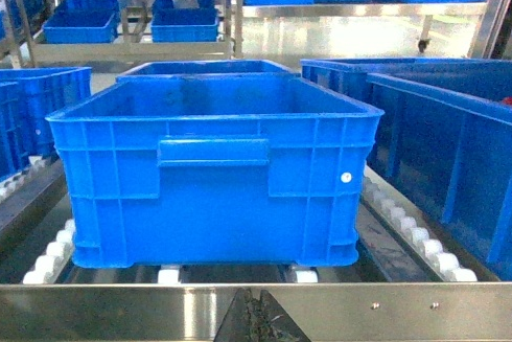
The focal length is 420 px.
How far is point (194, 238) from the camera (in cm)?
43.4
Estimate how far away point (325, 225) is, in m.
0.427
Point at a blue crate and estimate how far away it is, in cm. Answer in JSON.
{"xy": [170, 157], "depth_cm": 38.1}
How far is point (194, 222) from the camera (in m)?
0.425
